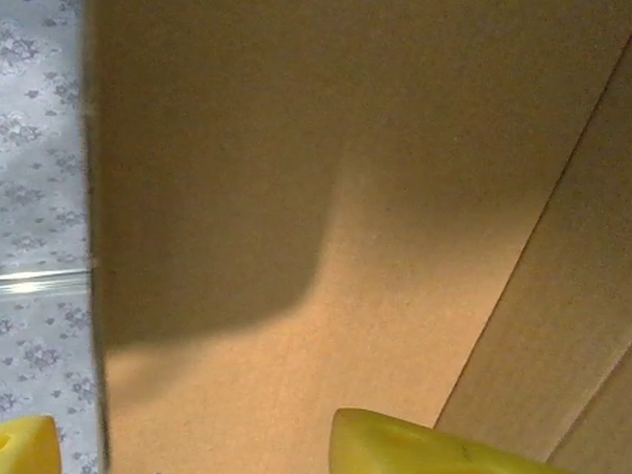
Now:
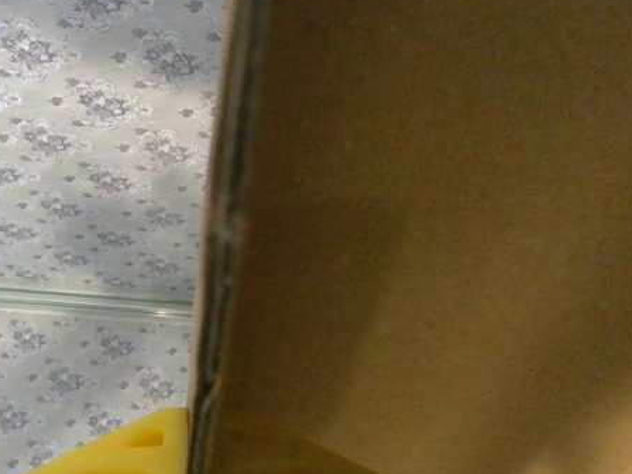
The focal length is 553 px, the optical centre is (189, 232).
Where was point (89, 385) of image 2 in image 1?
out of view
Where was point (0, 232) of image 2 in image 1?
out of view
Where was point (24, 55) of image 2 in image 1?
out of view
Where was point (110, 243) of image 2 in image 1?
out of view
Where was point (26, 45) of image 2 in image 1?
out of view
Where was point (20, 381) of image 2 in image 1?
out of view
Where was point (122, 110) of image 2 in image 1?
out of view
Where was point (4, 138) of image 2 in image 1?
out of view
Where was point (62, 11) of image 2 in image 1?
out of view
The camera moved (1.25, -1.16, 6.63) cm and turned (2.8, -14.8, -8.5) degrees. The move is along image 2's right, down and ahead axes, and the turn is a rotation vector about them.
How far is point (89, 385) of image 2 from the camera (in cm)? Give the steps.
In image 1: out of view, so can't triangulate
Depth by eye: about 77.5 cm
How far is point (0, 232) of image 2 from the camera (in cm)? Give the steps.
In image 1: out of view, so can't triangulate
Depth by eye: about 73.6 cm
